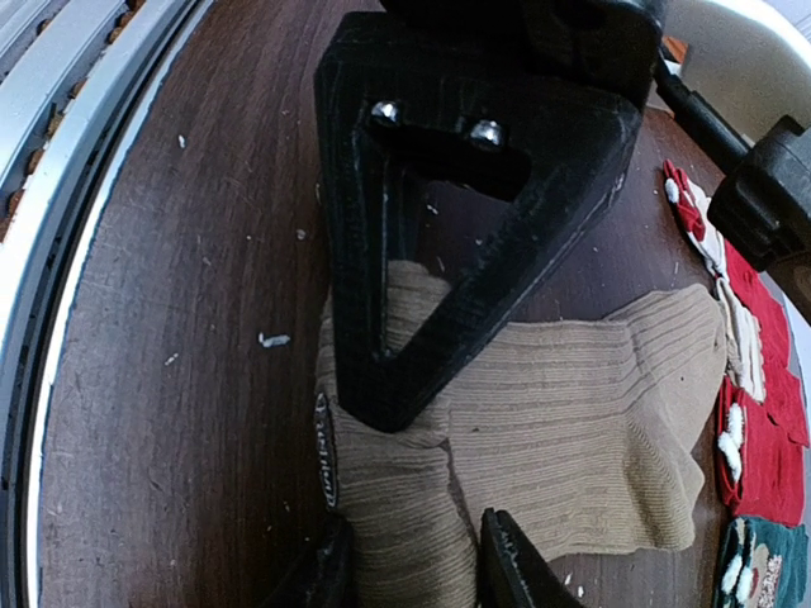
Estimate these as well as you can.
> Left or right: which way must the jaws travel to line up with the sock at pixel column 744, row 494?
right
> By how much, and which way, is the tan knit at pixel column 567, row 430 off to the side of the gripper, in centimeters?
4.9 to the right
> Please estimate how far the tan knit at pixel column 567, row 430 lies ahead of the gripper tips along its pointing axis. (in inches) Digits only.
1.6
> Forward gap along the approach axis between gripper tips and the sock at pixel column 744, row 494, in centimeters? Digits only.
6.6
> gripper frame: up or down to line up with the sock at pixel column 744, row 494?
down
